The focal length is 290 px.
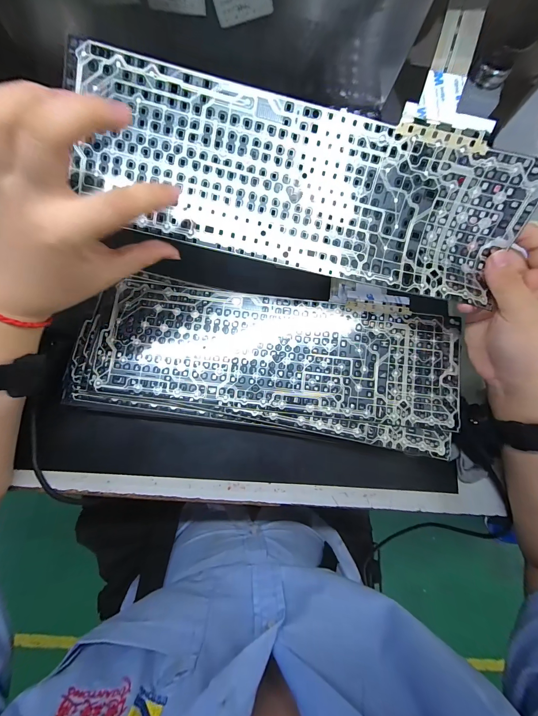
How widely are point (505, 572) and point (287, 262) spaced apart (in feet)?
1.351

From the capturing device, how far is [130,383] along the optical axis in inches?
11.12

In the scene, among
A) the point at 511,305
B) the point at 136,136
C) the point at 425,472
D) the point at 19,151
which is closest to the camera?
the point at 19,151

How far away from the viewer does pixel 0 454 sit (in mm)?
261

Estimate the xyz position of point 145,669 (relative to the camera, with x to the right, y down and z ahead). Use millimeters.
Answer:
(-84, 211, 195)

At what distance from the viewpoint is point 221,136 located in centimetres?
22.5

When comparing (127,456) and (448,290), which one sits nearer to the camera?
(448,290)

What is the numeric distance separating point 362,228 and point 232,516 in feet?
1.364

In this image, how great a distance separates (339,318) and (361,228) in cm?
8.9

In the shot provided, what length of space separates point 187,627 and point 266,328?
261 millimetres

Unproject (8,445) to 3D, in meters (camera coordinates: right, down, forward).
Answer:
(-0.241, 0.081, 0.266)

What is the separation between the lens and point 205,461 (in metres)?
0.304

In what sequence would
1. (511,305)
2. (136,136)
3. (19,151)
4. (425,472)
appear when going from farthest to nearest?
(425,472)
(511,305)
(136,136)
(19,151)

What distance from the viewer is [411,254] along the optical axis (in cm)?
25.3

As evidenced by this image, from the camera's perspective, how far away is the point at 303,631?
0.238 metres

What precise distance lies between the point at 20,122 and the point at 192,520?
19.37 inches

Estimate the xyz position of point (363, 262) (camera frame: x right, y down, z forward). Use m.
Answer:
(0.079, -0.080, 0.247)

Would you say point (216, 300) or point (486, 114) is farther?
point (486, 114)

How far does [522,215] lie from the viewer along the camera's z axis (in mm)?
236

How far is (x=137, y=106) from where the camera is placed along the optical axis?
217 millimetres

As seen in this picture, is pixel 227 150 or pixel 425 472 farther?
pixel 425 472

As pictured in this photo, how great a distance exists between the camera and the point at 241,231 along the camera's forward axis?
235mm

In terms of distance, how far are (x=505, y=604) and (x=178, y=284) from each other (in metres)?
0.498
